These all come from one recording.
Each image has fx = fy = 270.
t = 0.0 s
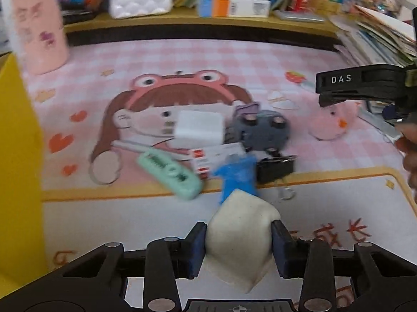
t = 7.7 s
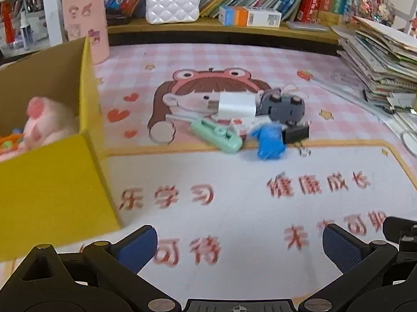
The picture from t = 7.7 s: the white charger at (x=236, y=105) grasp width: 5.2 centimeters
